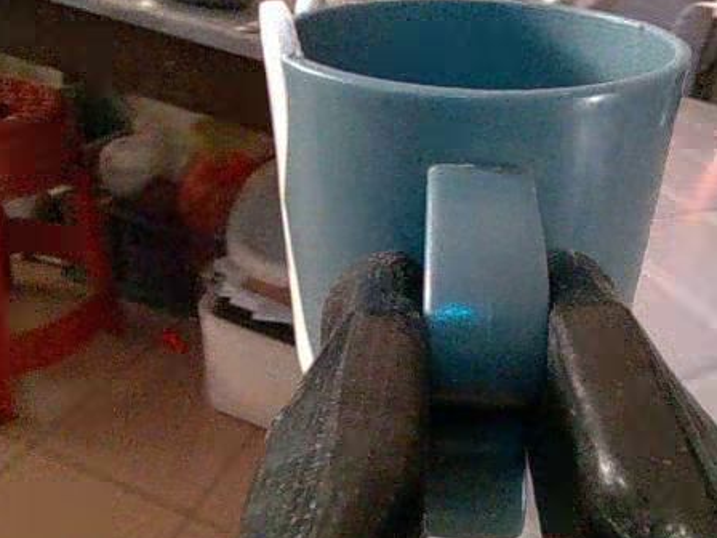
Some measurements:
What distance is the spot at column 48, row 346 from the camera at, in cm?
The estimated depth of the spot at column 48, row 346 from the camera is 100.0 cm.
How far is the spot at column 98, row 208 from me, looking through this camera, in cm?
From the viewpoint of this photo, the spot at column 98, row 208 is 105.7 cm away.
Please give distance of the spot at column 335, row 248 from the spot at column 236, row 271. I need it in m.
The vector from the spot at column 335, row 248 to the spot at column 236, row 271 has a length of 0.887 m.
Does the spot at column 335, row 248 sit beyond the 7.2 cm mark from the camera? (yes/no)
yes
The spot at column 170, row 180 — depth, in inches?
Looking through the camera, the spot at column 170, row 180 is about 47.2 in away.
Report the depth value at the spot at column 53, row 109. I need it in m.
Seen from the camera, the spot at column 53, row 109 lies at a depth of 0.957 m.
